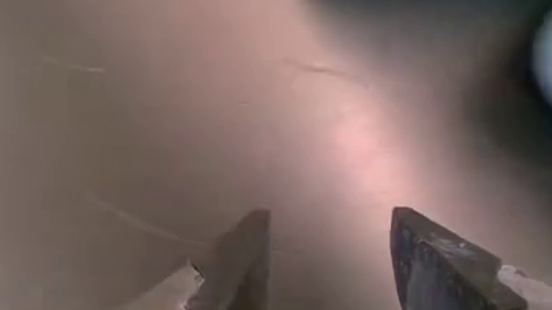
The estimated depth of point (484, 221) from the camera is 8 in.
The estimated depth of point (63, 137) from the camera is 8 in.
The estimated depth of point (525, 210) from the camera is 8 in.
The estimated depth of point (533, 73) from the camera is 8 in.
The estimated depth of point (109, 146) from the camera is 8 in.
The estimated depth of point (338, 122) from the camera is 8 in.
